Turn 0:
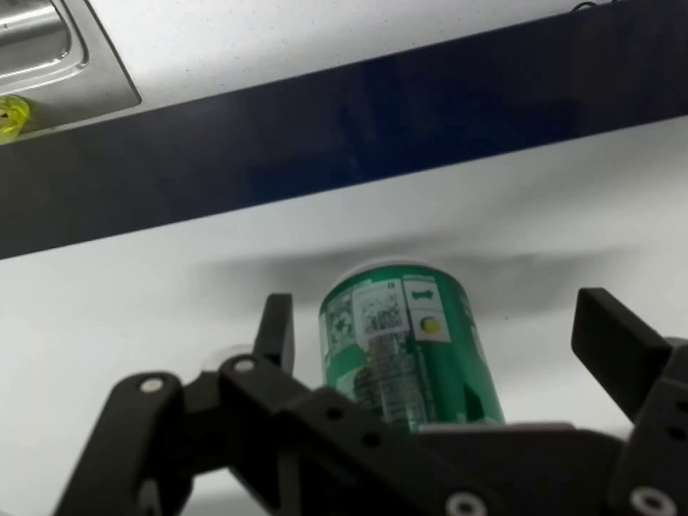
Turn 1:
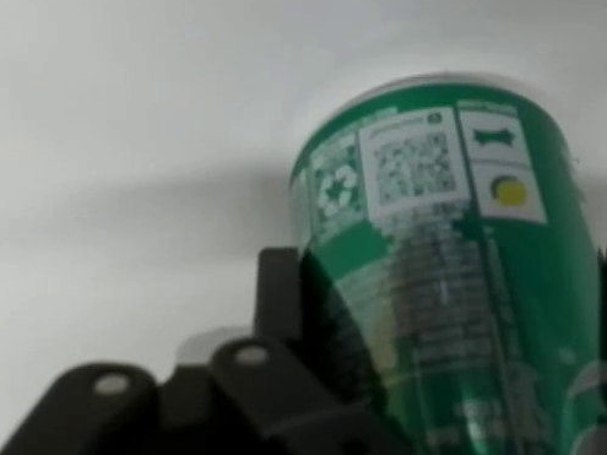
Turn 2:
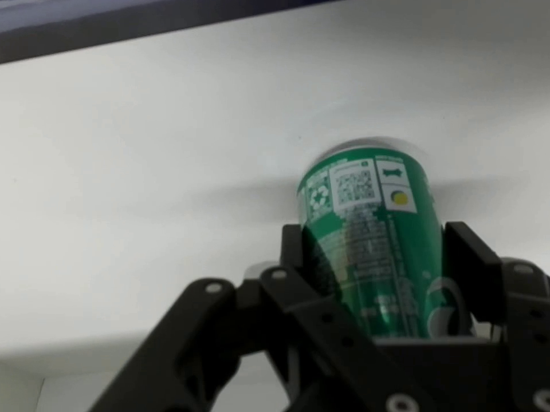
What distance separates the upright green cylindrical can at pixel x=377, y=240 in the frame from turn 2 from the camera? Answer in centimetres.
13.8 centimeters
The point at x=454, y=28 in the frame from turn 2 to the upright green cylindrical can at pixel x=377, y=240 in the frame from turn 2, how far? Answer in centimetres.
7.4 centimeters
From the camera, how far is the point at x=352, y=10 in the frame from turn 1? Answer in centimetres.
15.0 centimeters
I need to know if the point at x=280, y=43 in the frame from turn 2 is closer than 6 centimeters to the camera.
no
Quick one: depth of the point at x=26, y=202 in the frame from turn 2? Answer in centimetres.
19.7 centimeters
